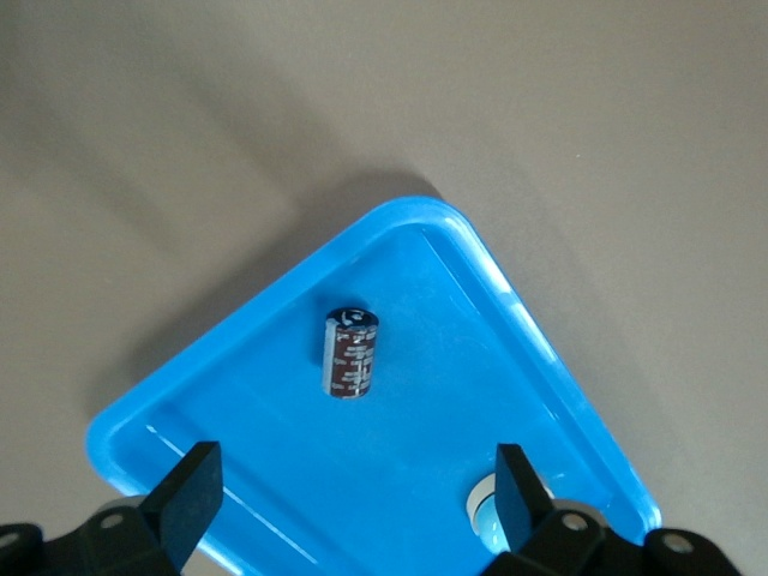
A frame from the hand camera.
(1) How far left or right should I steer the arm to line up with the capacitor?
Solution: For the capacitor: 1.0 centimetres left.
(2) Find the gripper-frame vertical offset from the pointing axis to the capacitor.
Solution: The capacitor is 3.6 centimetres up.
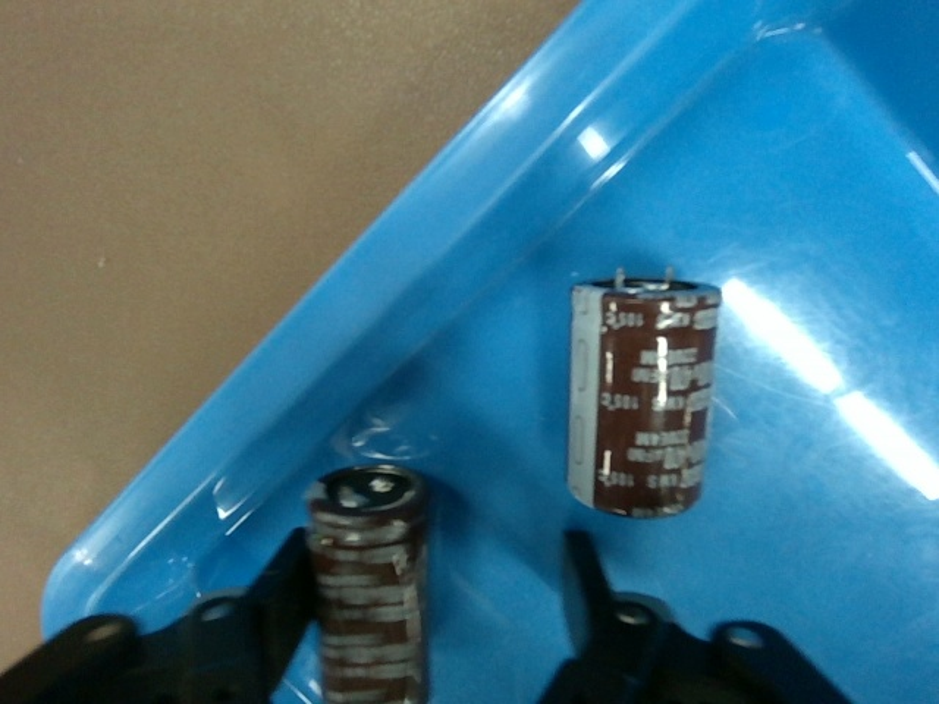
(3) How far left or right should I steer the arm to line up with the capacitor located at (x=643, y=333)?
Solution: For the capacitor located at (x=643, y=333): 4.2 centimetres right.
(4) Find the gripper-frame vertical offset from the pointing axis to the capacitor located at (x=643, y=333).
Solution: The capacitor located at (x=643, y=333) is 7.2 centimetres up.
